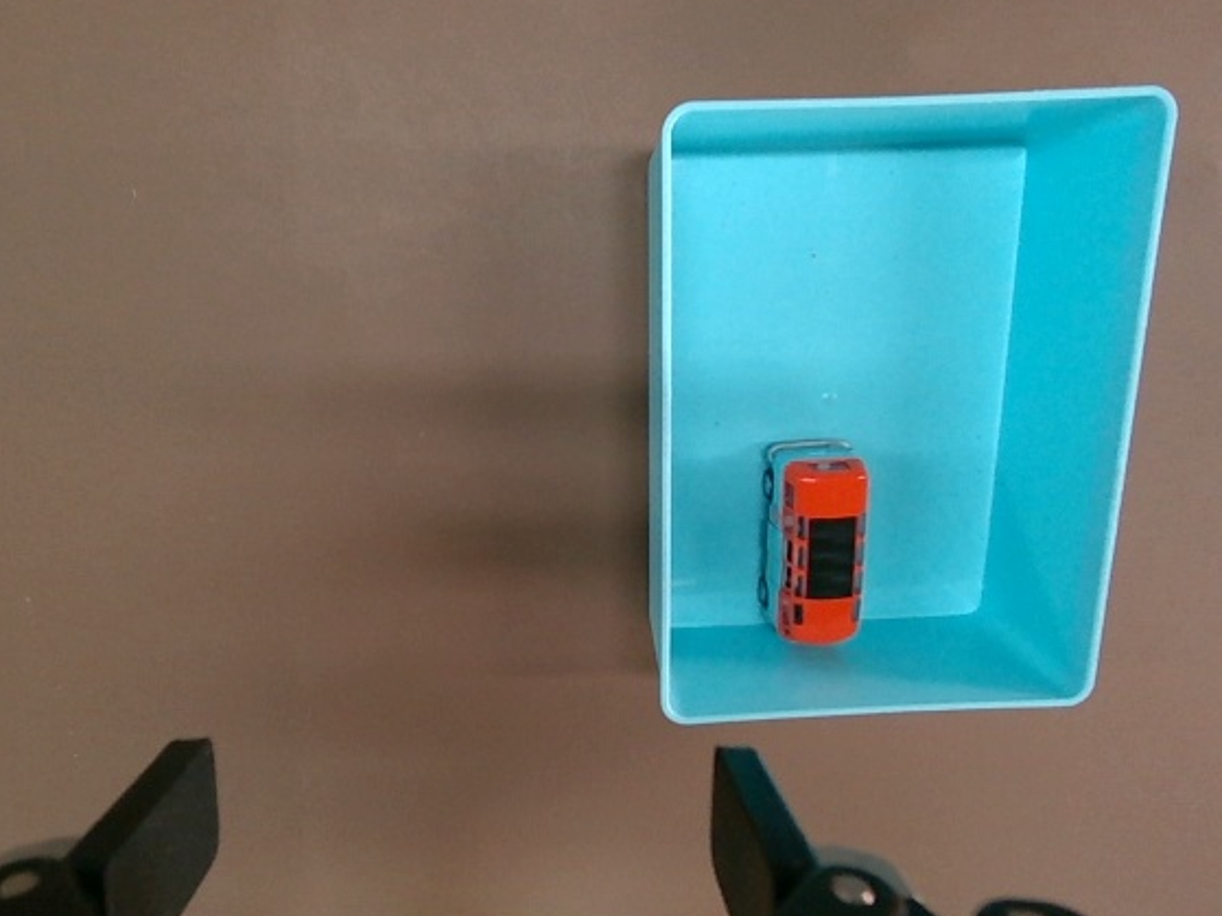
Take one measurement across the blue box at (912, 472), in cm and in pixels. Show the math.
Actual size ≈ 31.7 cm
Edges: (912, 99), (912, 711)
Apparent size = 711 - 99 = 612 px
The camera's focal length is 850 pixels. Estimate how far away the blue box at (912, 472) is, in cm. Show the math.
Depth = focal length × actual size / apparent size = 850 × 31.7 / 612 = 44.0 cm
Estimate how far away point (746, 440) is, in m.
0.526
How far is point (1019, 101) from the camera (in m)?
0.383
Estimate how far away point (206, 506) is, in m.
0.530
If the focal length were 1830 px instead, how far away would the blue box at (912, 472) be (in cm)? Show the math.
Depth = focal length × actual size / apparent size = 1830 × 31.7 / 612 = 94.8 cm
